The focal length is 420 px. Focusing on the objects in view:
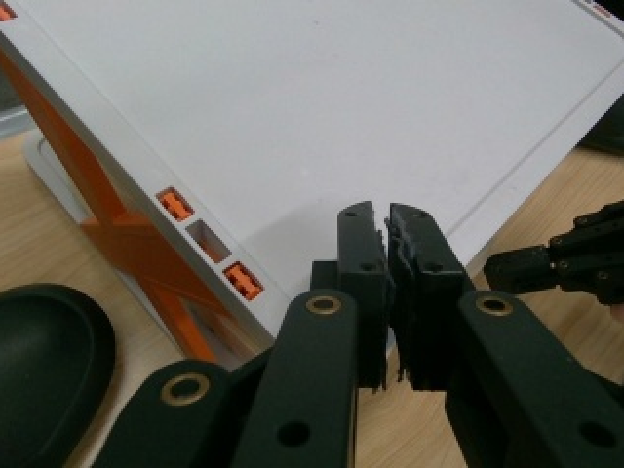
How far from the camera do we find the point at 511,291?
26.7 cm

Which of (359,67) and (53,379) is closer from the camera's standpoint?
(359,67)

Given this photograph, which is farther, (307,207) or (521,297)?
(521,297)

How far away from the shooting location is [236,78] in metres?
0.136

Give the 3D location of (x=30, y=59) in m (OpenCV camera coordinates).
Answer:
(-0.077, -0.048, 0.121)

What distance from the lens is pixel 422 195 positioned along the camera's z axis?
0.129 metres

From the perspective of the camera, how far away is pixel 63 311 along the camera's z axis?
229 millimetres

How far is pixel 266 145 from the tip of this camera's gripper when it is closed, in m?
0.044

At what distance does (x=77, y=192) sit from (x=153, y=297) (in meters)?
0.119

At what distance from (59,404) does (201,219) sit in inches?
6.33

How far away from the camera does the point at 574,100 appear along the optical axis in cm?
16.7

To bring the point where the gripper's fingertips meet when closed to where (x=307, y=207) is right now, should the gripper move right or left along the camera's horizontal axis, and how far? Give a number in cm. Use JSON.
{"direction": "left", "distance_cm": 1.8}

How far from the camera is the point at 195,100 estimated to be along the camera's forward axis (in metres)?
0.128

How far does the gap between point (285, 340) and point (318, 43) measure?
4.84 inches

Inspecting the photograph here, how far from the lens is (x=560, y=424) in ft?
0.152

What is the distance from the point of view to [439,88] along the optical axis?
0.507 ft

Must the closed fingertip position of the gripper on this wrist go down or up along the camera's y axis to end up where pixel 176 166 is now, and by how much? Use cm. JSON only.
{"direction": "up", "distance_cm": 2.0}

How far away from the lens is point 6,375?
0.689 ft

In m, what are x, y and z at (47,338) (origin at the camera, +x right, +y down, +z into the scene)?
(-0.133, 0.053, 0.221)

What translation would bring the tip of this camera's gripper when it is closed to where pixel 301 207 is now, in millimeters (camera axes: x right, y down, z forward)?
(-20, -9, 7)

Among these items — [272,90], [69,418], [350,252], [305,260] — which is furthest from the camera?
[69,418]

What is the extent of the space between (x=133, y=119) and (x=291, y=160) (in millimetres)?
45

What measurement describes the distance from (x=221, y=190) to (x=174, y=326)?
12.7cm

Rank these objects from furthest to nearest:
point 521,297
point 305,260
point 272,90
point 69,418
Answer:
point 521,297
point 69,418
point 272,90
point 305,260

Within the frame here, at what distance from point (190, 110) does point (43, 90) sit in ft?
0.134

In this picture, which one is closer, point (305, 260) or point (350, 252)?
point (350, 252)

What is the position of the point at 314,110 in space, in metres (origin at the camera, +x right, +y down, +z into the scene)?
(0.001, -0.040, 0.137)
